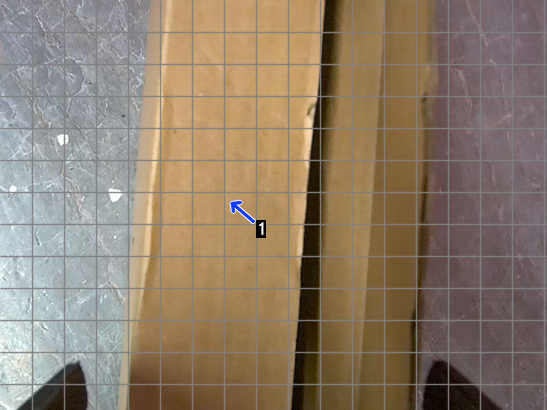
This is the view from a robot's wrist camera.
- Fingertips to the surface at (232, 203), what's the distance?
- 1.9 inches.
